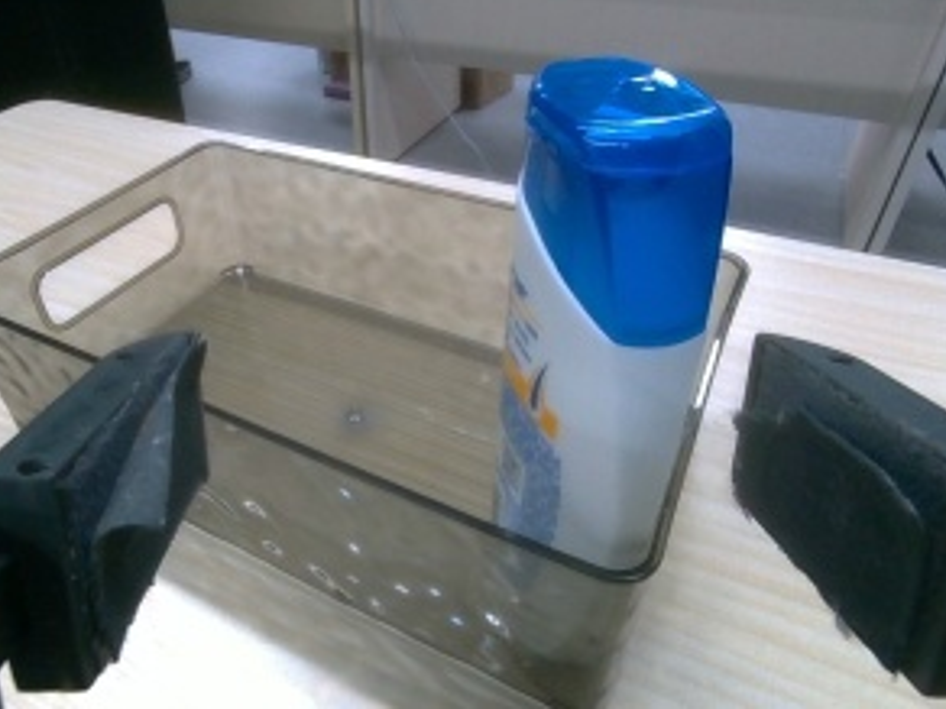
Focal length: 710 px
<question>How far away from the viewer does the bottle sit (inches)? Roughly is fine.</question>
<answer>5</answer>
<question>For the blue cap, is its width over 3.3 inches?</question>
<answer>No.</answer>
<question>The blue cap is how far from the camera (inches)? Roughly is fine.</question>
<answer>5</answer>
